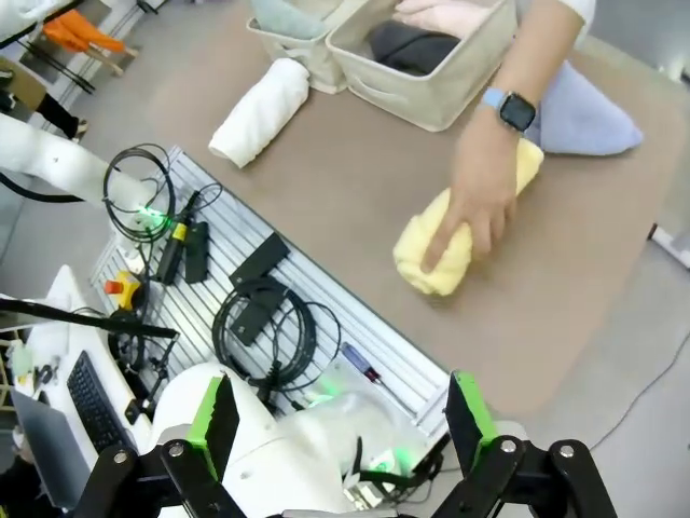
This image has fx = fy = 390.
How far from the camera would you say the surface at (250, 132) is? ~0.669 m.
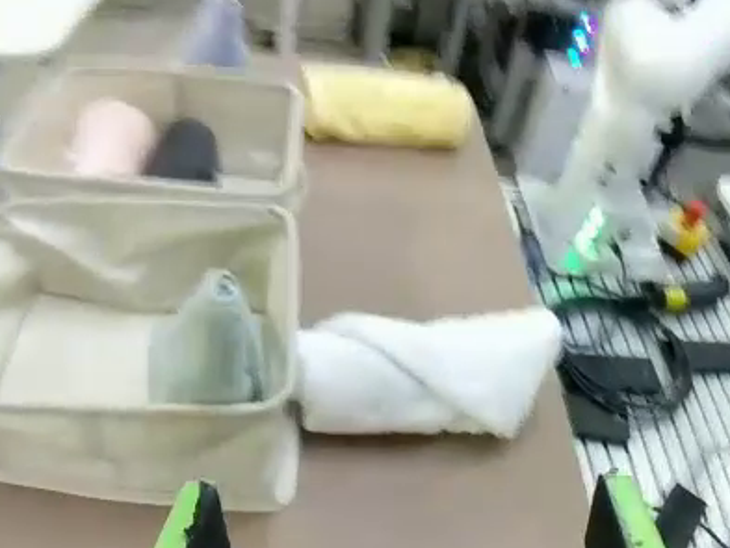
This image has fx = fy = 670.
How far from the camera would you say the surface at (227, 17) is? ~0.782 m.
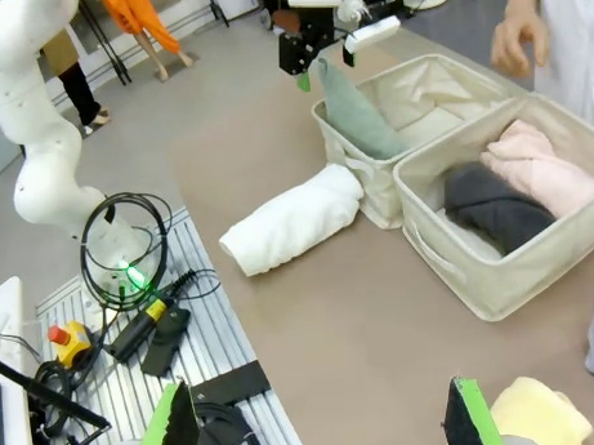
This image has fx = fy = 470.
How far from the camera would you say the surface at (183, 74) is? ~3.612 m.
